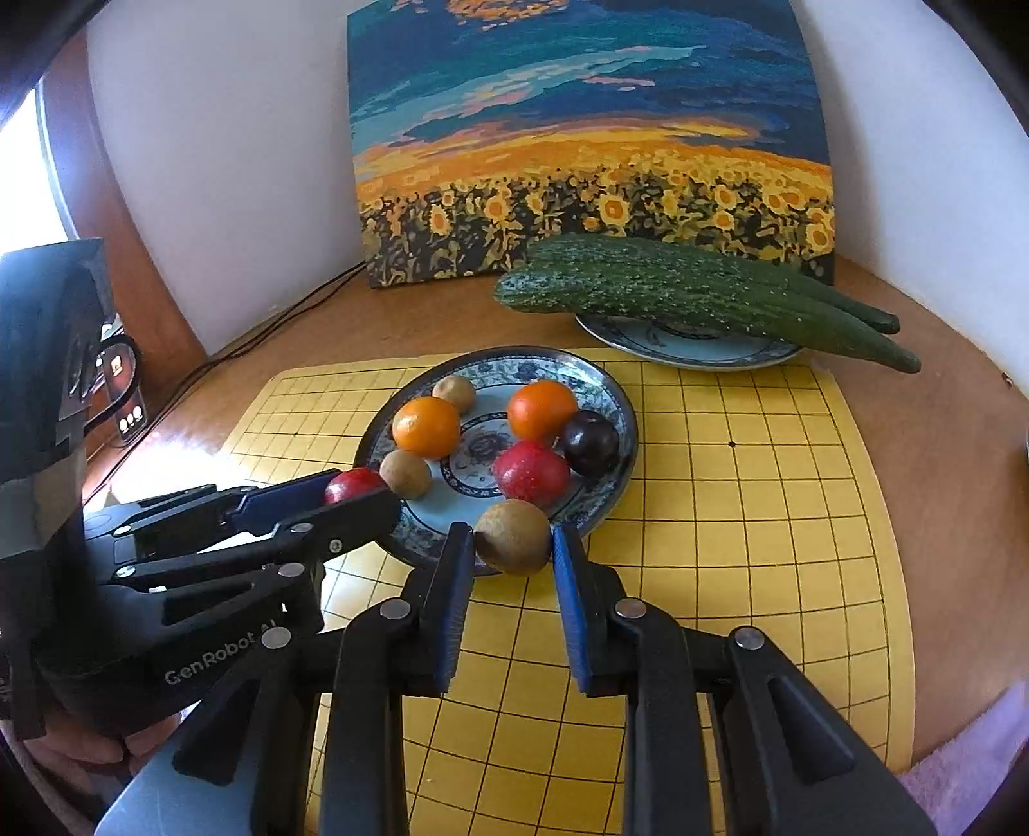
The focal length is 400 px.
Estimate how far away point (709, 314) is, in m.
0.199
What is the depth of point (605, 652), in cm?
6.9
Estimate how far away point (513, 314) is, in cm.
31.7
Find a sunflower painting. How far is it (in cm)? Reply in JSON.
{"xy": [505, 123], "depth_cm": 29.4}
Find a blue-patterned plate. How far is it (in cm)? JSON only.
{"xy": [694, 349], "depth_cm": 23.1}
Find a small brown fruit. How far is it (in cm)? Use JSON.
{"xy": [512, 532], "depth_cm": 11.9}
